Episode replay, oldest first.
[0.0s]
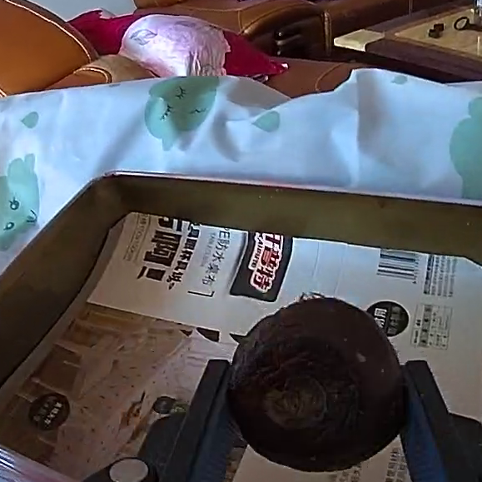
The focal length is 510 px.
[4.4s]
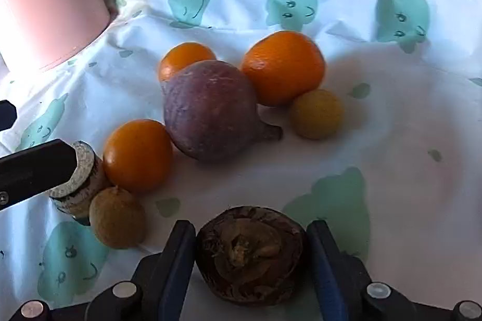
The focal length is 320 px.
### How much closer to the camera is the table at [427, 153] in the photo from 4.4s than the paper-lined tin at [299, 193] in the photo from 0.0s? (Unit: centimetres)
8 cm

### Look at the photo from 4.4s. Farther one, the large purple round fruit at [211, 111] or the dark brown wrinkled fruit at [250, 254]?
The large purple round fruit

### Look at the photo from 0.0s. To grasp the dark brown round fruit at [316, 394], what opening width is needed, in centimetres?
4 cm

